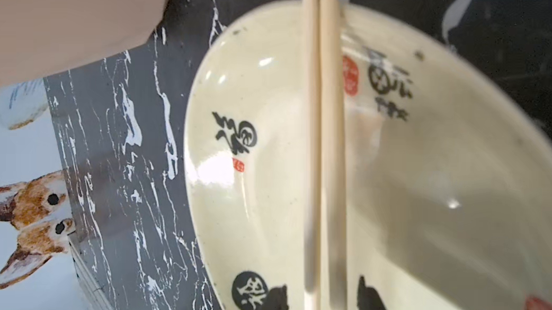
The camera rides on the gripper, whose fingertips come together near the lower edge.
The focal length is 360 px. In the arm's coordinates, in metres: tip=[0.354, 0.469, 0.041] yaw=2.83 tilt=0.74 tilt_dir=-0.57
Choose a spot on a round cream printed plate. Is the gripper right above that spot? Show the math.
Round cream printed plate: at (462, 221)
Going straight down, the gripper lands at: (345, 287)
Gap right in the image: about 0.025 m
Gap up in the image: about 0.026 m
Image right, in the arm's axes = (cos(yaw), sin(yaw)) = (cos(2.83), sin(2.83)) = (-0.952, 0.307)
Image up, in the arm's axes = (-sin(yaw), cos(yaw)) = (-0.307, -0.952)
Move = gap right * image right + gap up * image up = 0.025 * (-0.952, 0.307) + 0.026 * (-0.307, -0.952) = (-0.032, -0.017) m
Goal = tip + move = (0.354, 0.469) + (-0.032, -0.017) = (0.322, 0.452) m
Length of the move = sqrt((-0.032)^2 + (-0.017)^2) = 0.036 m
Lined up (within 0.02 m)? 0.036 >= 0.02, so no
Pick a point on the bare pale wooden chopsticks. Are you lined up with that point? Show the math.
Bare pale wooden chopsticks: at (325, 138)
Going straight down, the gripper lands at: (345, 287)
Gap right in the image: about -0.011 m
Gap up in the image: about 0.038 m
Image right, in the arm's axes = (cos(yaw), sin(yaw)) = (cos(2.83), sin(2.83)) = (-0.952, 0.307)
Image up, in the arm's axes = (-sin(yaw), cos(yaw)) = (-0.307, -0.952)
Move = gap right * image right + gap up * image up = -0.011 * (-0.952, 0.307) + 0.038 * (-0.307, -0.952) = (-0.001, -0.040) m
Goal = tip + move = (0.354, 0.469) + (-0.001, -0.040) = (0.353, 0.429) m
Length of the move = sqrt((-0.001)^2 + (-0.040)^2) = 0.040 m
Lined up (within 0.02 m)? 0.040 >= 0.02, so no
